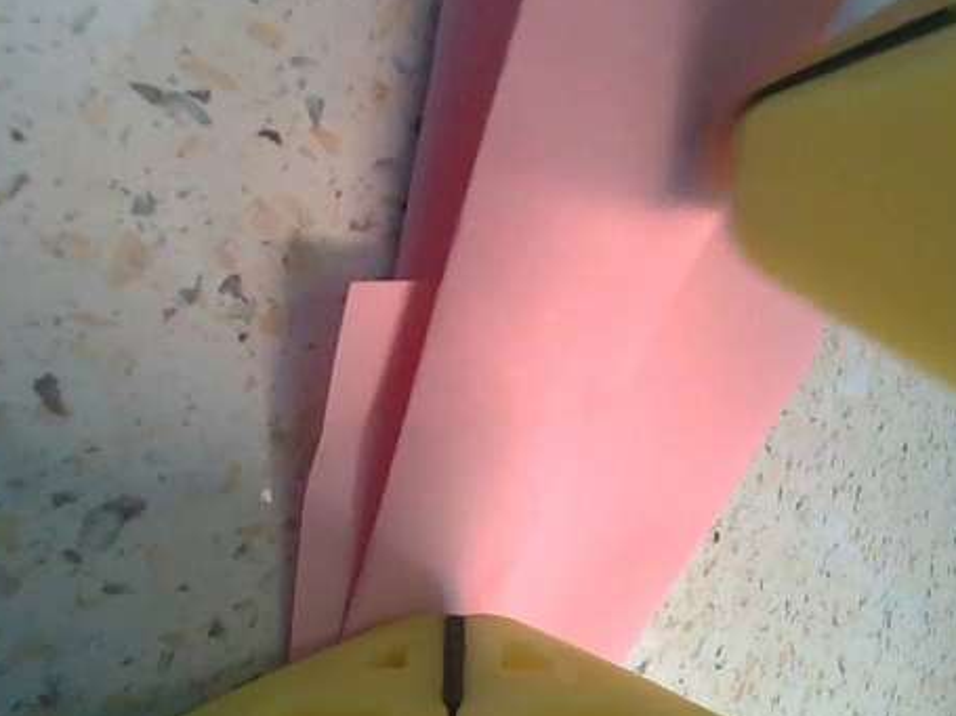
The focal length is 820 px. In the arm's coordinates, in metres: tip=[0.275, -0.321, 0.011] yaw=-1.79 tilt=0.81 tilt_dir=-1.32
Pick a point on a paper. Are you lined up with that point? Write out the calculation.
Paper: at (608, 368)
Spot straight below the gripper: (433, 646)
Gap right in the image ≈ 0.018 m
Gap up in the image ≈ 0.033 m
Image right, in the arm's axes = (cos(yaw), sin(yaw)) = (cos(-1.79), sin(-1.79)) = (-0.217, -0.976)
Image up, in the arm's axes = (-sin(yaw), cos(yaw)) = (0.976, -0.217)
Move = gap right × image right + gap up × image up = 0.018 × (-0.217, -0.976) + 0.033 × (0.976, -0.217) = (0.028, -0.025) m
New position = tip + move = (0.275, -0.321) + (0.028, -0.025) = (0.303, -0.346) m
Distance to move = √(0.028² + (-0.025)²) = 0.038 m
Lined up (within 0.02 m)? 0.038 ≥ 0.02, so no
